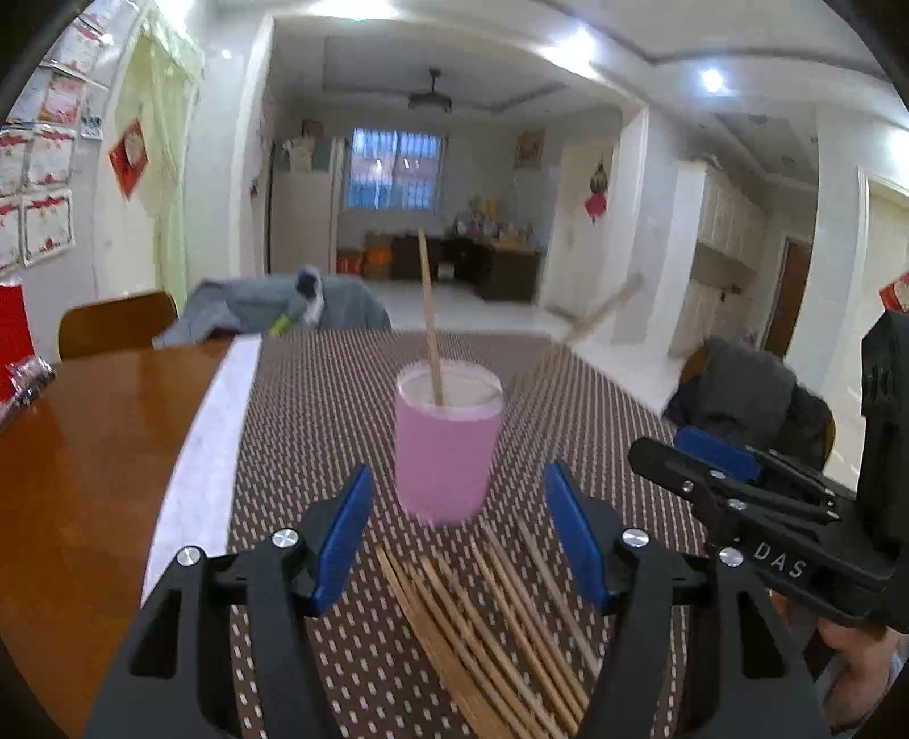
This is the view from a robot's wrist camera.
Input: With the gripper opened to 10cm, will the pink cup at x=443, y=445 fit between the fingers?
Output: yes
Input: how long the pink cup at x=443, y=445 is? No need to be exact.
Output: ~14cm
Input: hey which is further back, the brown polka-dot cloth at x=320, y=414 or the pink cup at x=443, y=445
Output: the brown polka-dot cloth
